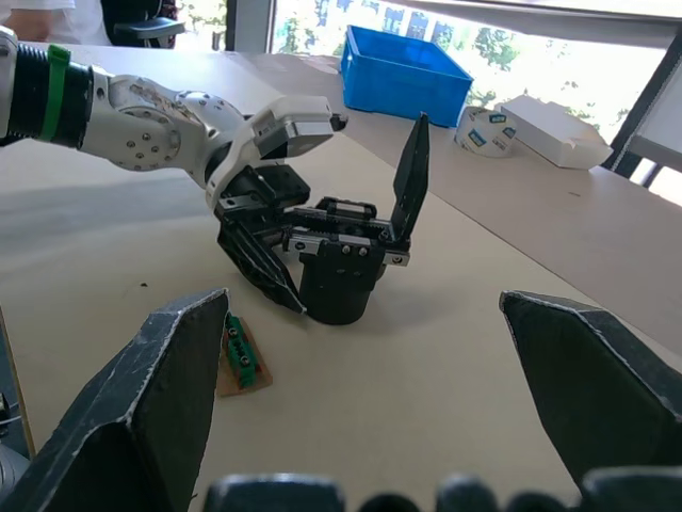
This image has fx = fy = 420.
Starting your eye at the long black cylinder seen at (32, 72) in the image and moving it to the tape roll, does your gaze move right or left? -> right
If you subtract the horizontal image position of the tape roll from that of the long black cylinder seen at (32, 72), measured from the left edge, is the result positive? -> no
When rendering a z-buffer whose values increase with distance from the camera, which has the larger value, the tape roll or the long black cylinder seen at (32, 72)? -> the tape roll
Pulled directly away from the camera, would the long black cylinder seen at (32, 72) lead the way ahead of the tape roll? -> no
